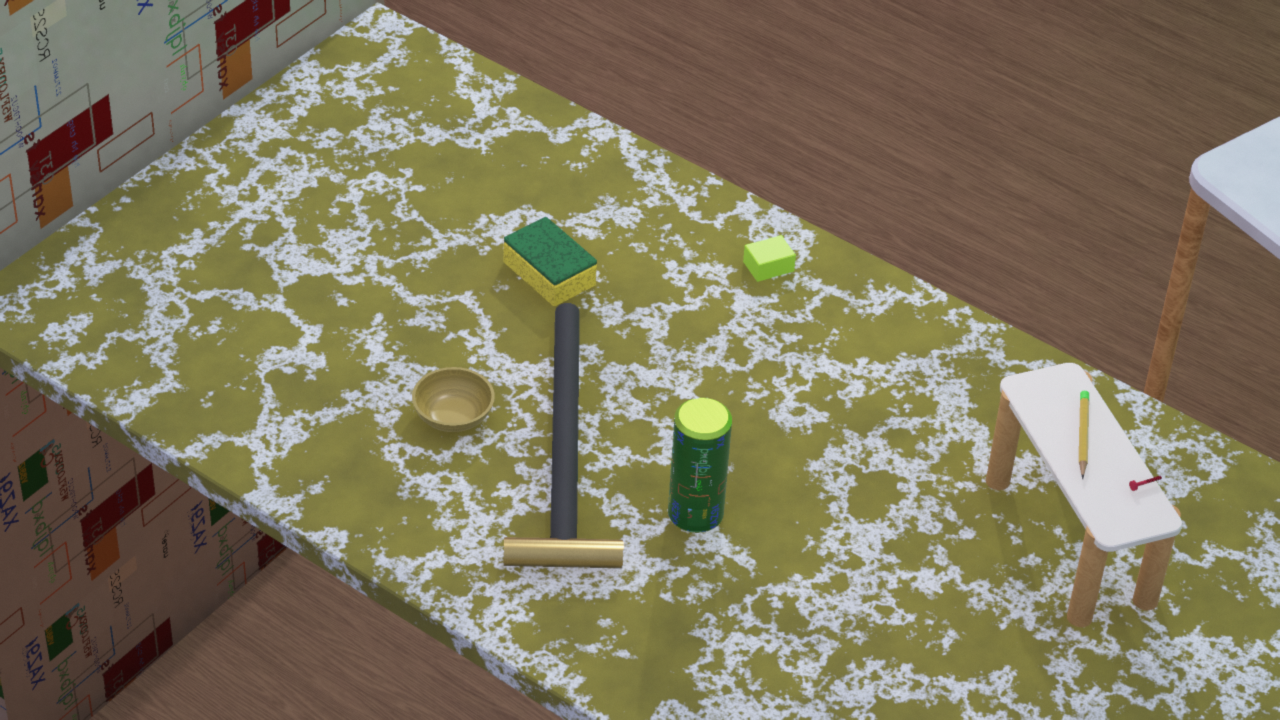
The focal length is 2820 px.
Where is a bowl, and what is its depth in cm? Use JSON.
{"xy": [453, 399], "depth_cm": 275.7}
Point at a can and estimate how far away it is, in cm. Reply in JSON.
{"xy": [699, 465], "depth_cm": 258.0}
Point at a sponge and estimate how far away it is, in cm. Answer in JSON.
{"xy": [550, 261], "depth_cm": 286.0}
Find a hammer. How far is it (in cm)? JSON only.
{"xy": [564, 470], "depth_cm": 266.5}
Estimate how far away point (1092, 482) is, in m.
2.55
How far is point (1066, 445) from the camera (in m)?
2.58
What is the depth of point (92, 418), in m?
2.75
